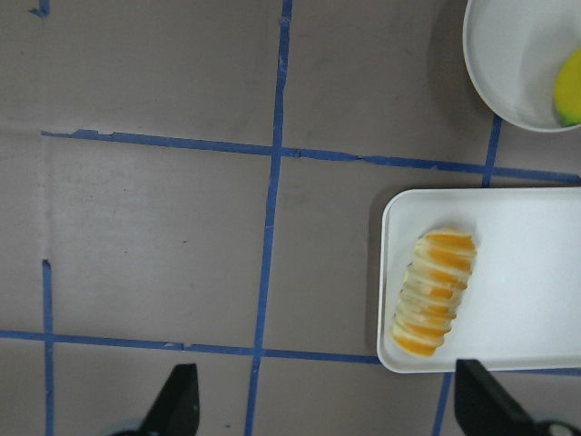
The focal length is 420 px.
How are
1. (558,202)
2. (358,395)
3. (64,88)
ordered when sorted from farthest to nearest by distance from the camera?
(358,395) → (558,202) → (64,88)

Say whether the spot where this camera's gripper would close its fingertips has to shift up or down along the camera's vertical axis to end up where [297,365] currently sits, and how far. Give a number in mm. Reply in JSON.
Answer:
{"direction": "down", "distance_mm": 121}

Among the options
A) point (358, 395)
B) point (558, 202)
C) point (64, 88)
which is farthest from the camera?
point (358, 395)

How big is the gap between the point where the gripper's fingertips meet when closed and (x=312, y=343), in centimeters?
35.7

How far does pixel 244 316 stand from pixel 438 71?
346 millimetres

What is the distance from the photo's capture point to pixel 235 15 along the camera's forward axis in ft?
1.402

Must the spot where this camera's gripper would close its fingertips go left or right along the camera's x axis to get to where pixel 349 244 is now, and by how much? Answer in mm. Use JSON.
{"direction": "right", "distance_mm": 54}

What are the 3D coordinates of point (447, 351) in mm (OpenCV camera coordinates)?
(187, 161, 511)

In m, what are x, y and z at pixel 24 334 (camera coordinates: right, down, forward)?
(-0.312, 0.136, 0.491)

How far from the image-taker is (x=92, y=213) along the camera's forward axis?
1.518 feet

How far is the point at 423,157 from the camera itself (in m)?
0.463

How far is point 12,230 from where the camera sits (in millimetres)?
463

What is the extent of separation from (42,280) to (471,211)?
1.614 feet

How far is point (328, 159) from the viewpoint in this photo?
1.510 feet

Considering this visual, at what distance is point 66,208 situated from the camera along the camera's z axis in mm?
460

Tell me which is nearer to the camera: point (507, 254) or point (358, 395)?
point (507, 254)

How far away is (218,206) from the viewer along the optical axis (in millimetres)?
467

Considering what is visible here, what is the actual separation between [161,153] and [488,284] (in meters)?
0.402

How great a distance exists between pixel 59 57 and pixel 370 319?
44.1cm

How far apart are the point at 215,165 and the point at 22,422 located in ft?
1.314

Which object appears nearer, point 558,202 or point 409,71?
point 409,71

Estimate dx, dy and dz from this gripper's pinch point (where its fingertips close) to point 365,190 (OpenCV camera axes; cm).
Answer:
(6.9, -8.8, 30.9)

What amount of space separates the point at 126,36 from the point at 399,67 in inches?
11.11

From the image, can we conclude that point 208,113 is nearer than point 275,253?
Yes

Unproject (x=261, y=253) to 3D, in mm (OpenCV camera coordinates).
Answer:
(-35, 41, 480)

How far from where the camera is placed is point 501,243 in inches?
19.13

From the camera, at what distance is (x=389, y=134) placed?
17.99 inches
